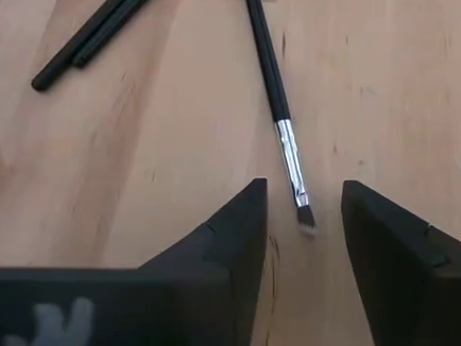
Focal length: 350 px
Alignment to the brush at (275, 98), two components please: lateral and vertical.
Move 11 mm to the left and 32 mm up to align with the brush at (275, 98).
